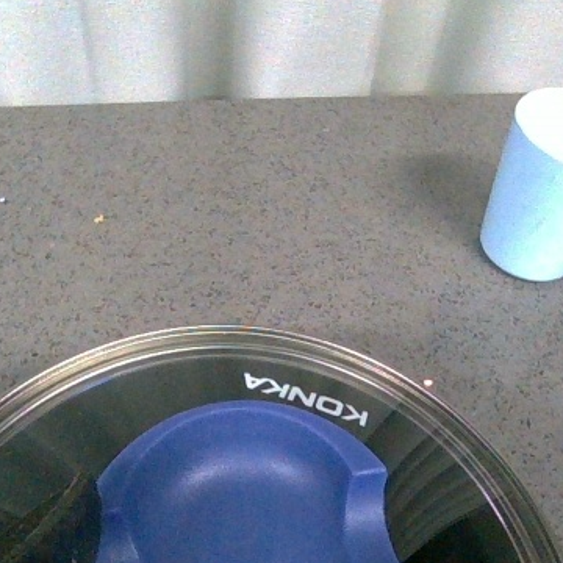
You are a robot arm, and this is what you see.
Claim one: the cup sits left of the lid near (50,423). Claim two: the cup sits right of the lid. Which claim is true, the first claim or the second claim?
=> the second claim
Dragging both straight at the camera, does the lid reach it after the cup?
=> no
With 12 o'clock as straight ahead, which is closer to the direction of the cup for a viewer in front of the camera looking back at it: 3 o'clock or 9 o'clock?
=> 9 o'clock
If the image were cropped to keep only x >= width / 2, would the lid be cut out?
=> yes
